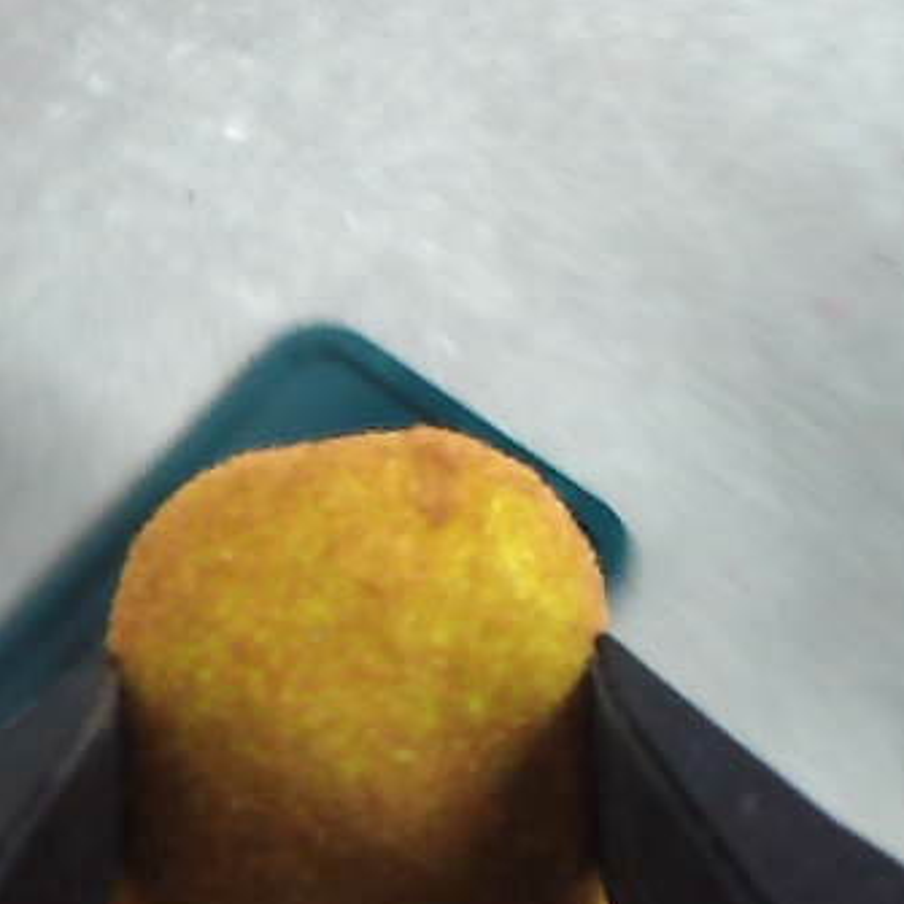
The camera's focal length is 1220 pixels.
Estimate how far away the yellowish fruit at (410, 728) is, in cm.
11.0
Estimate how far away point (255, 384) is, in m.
0.477
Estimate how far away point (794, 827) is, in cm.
8.5
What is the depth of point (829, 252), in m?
0.534
